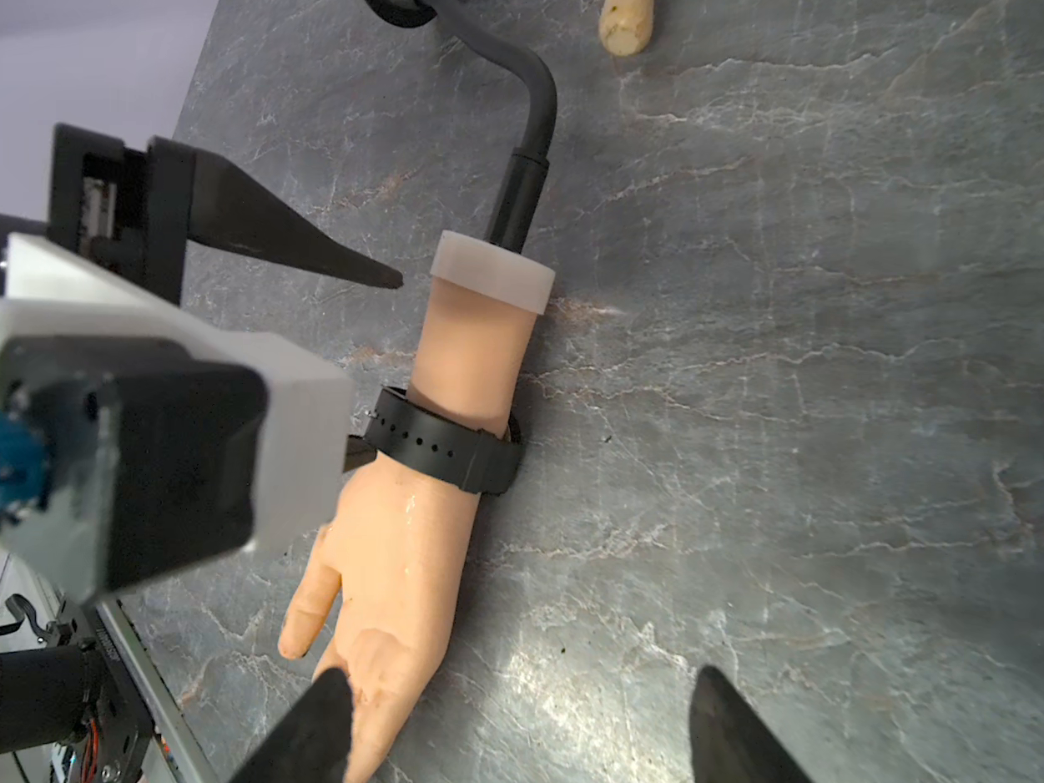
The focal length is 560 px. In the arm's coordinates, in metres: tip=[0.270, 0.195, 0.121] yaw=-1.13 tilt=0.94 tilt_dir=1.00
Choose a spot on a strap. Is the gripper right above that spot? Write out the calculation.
Strap: at (451, 452)
Going straight down, the gripper lands at: (717, 640)
Gap right in the image: about -0.081 m
Gap up in the image: about 0.059 m
Image right, in the arm's axes = (cos(yaw), sin(yaw)) = (cos(-1.13), sin(-1.13)) = (0.427, -0.904)
Image up, in the arm's axes = (-sin(yaw), cos(yaw)) = (0.904, 0.427)
Move = gap right * image right + gap up * image up = -0.081 * (0.427, -0.904) + 0.059 * (0.904, 0.427) = (0.019, 0.098) m
Target = tip + move = (0.270, 0.195) + (0.019, 0.098) = (0.289, 0.293) m
Length of the move = sqrt(0.019^2 + 0.098^2) = 0.100 m
Lined up (within 0.02 m)? 0.100 >= 0.02, so no
